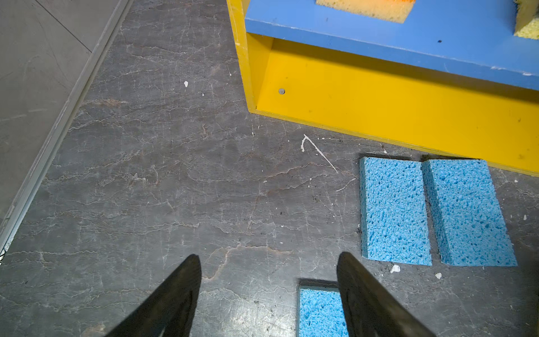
Which direction, right or left in the image, do you nudge the light-blue sponge at <322, 322> to move it nearer the blue sponge at <472, 238>? Return JSON. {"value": "right"}
If the arms must not cross, with one working from the image's left and the other from its right, which object goes to the right arm, the light-blue sponge at <322, 322> or the blue sponge at <472, 238>? Return JSON. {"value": "the blue sponge"}
